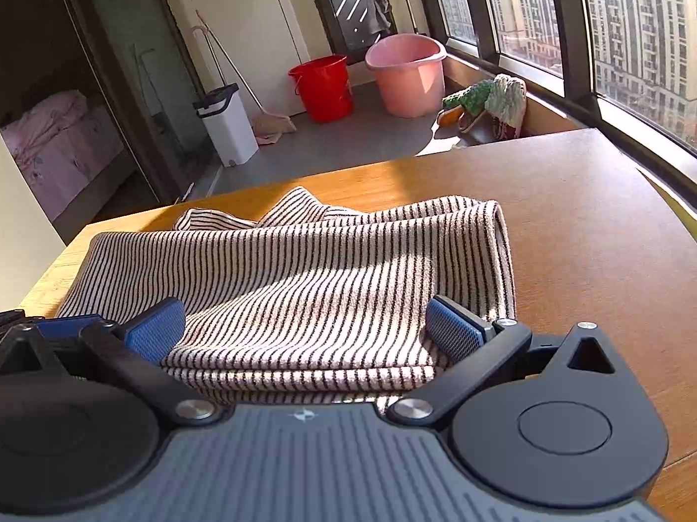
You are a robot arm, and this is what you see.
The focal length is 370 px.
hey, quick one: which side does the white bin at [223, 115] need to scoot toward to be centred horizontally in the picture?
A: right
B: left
A
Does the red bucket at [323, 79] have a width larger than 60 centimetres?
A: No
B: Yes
A
